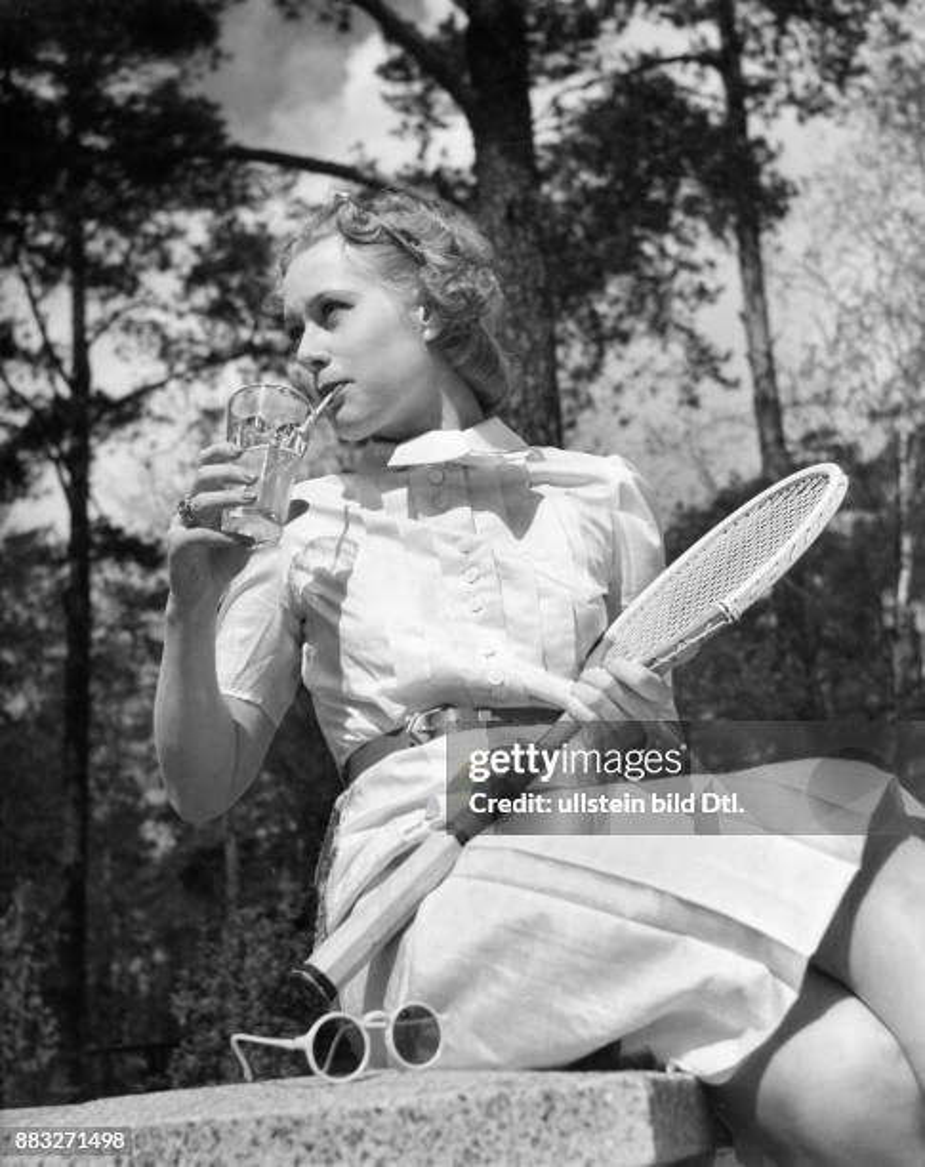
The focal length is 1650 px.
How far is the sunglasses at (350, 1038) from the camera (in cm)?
163.2
